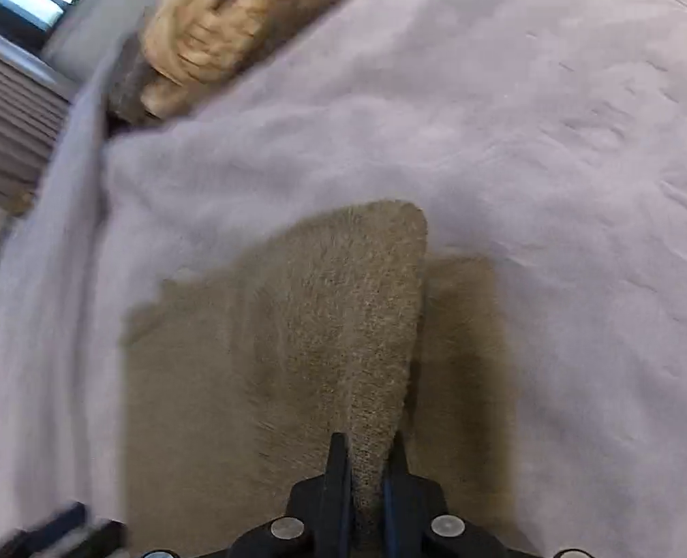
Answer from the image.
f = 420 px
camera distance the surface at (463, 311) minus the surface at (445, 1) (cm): -9.0
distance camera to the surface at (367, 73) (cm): 26.4
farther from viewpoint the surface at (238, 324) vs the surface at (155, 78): surface at (155, 78)
